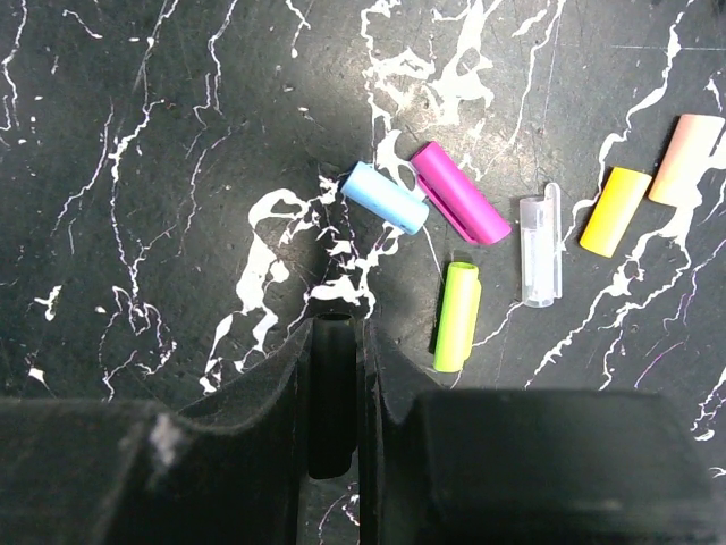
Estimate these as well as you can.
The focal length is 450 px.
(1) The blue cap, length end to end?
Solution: About 1.2 inches
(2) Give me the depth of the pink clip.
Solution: About 5.9 inches
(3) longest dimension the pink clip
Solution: About 1.6 inches
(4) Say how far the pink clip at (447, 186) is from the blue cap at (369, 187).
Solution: About 1.0 inches
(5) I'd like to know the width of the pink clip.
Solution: About 0.6 inches
